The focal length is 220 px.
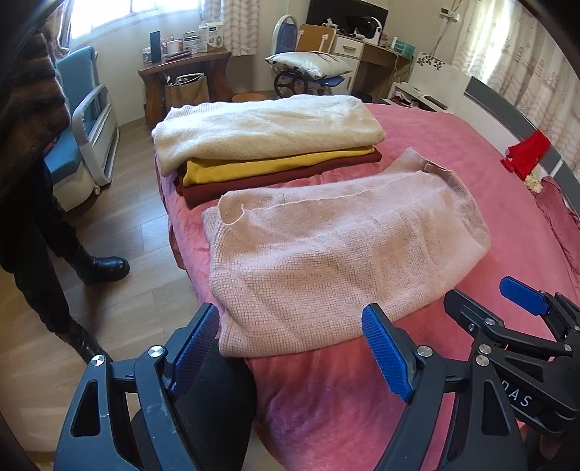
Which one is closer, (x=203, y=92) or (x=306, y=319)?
(x=306, y=319)

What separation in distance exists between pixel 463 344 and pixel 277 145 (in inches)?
17.36

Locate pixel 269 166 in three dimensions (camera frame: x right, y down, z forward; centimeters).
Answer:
(-3.5, -13.1, 36.1)

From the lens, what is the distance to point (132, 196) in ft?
2.90

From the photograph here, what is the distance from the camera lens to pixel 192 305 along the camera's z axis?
0.66 metres

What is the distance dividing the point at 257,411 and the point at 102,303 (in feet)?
2.52

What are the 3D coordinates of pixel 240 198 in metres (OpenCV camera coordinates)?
(-0.068, -0.063, 0.299)

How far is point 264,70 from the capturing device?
1.45 metres

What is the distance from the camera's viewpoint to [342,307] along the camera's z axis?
0.759 feet

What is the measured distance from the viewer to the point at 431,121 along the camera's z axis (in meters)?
0.79

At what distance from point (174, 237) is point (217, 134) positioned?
212mm

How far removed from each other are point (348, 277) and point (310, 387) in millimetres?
132

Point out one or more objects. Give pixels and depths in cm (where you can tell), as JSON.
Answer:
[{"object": "pale pink knit sweater", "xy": [326, 253], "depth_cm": 24.8}, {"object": "red cloth", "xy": [527, 152]}, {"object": "pink bed cover", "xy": [471, 152], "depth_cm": 68.6}, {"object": "pillow", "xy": [308, 63], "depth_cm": 84.6}, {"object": "wooden table", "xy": [185, 69], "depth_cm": 90.6}, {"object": "blue chair", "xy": [83, 120]}]

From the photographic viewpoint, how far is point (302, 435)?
17.6cm

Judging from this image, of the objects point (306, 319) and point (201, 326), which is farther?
point (306, 319)

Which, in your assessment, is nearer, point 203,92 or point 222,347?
point 222,347

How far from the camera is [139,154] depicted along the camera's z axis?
108.2 centimetres

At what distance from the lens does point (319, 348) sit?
0.761 ft
